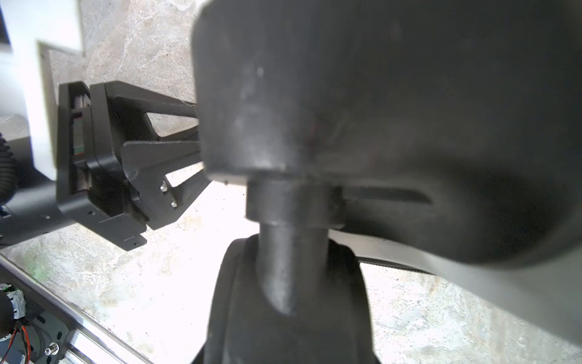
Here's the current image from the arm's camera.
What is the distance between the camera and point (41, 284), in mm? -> 297mm from the camera.
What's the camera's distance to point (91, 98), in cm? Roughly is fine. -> The camera is 14cm from point (91, 98).
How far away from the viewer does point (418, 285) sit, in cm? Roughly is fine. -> 22cm, roughly.
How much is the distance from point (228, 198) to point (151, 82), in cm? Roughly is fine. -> roughly 18cm
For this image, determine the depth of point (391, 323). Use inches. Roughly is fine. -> Somewhere near 9in.
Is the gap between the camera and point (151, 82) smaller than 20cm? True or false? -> false
